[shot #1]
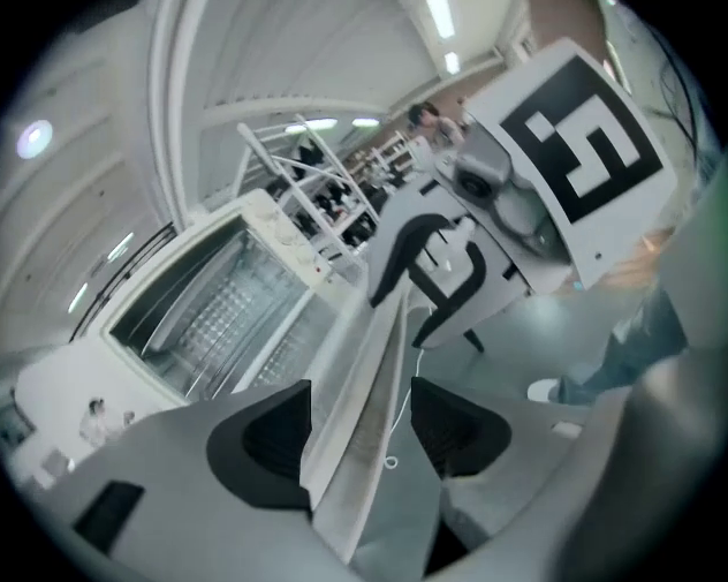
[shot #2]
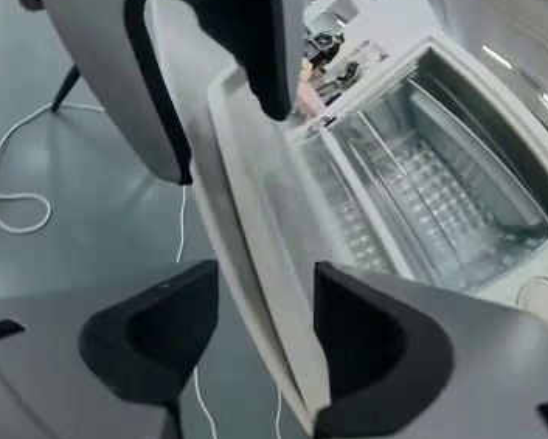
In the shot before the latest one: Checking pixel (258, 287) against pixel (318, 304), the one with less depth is pixel (318, 304).
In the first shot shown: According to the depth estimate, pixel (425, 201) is 12 cm from the camera.
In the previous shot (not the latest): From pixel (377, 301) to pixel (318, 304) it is 24 cm.
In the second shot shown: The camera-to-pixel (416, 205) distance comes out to 49 cm.
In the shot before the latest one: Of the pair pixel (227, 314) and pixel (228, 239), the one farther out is pixel (227, 314).
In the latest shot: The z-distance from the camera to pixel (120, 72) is 7 cm.
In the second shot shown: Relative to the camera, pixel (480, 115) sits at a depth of 25 cm.
